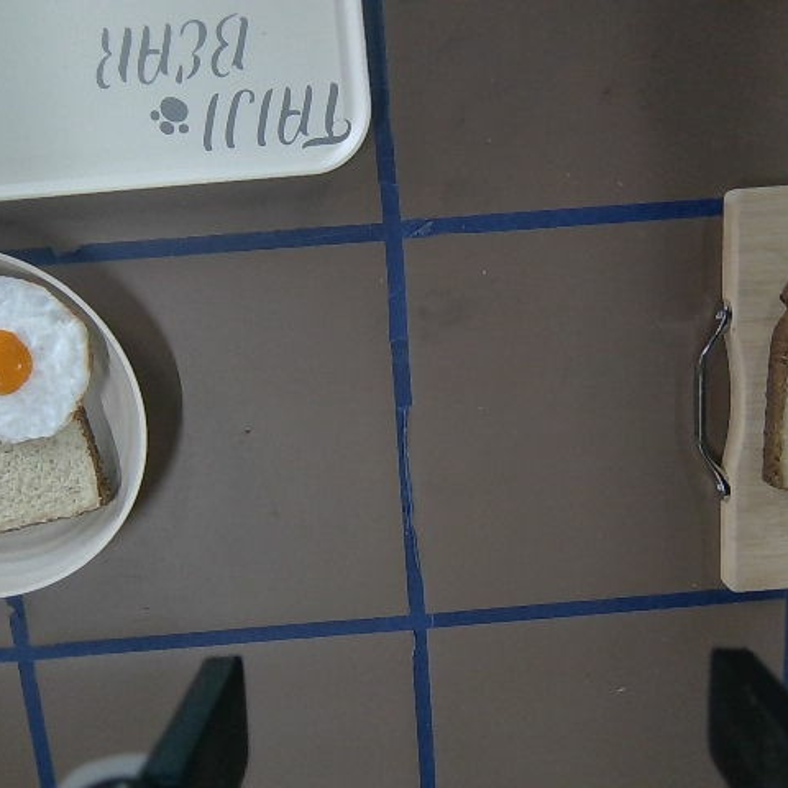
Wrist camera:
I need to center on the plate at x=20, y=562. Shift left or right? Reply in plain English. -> Relative to the gripper, the plate at x=20, y=562 is on the left.
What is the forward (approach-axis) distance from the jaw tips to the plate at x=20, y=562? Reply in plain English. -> The forward distance from the fingertips along the tool axis to the plate at x=20, y=562 is 27.4 centimetres.
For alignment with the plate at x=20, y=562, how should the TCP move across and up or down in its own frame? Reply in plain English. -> The sideways and vertical offset from the gripper's axis to the plate at x=20, y=562 is 24.1 centimetres left and 7.0 centimetres down.
